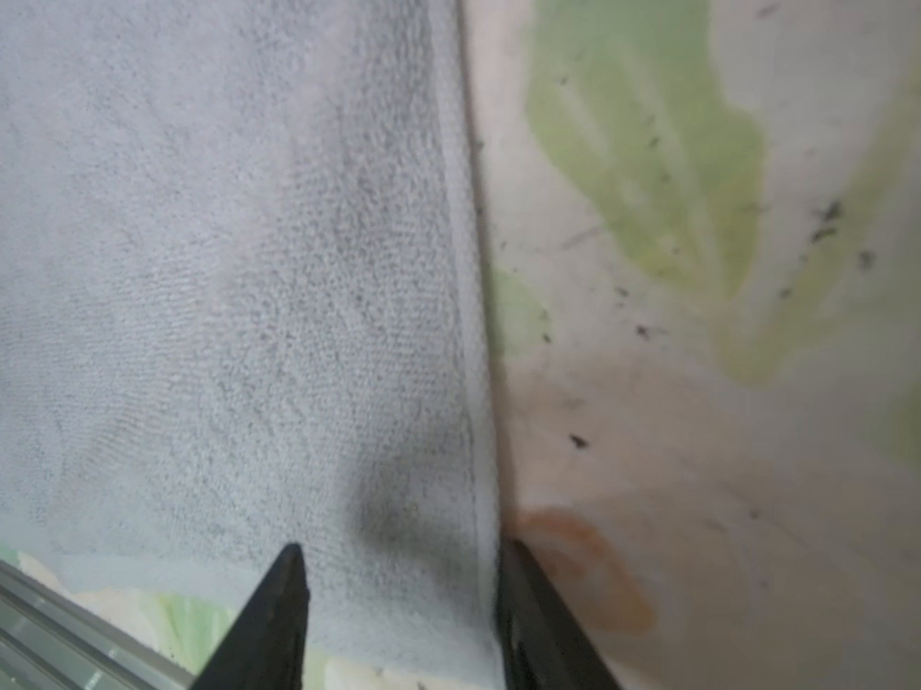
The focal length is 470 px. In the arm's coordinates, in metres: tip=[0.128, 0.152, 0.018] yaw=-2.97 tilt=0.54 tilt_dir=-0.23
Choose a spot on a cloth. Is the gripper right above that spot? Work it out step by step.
Cloth: at (117, 68)
Going straight down, the gripper lands at: (419, 535)
Offset right in the picture ≈ -0.079 m
Offset up in the picture ≈ 0.094 m
Picture right, in the arm's axes = (cos(yaw), sin(yaw)) = (cos(-2.97), sin(-2.97)) = (-0.985, -0.171)
Picture up, in the arm's axes = (-sin(yaw), cos(yaw)) = (0.171, -0.985)
Move = offset right × picture right + offset up × picture up = -0.079 × (-0.985, -0.171) + 0.094 × (0.171, -0.985) = (0.094, -0.079) m
New position = tip + move = (0.128, 0.152) + (0.094, -0.079) = (0.222, 0.073) m
Length of the move = √(0.094² + (-0.079)²) = 0.123 m
Lined up (within 0.02 m)? 0.123 ≥ 0.02, so no
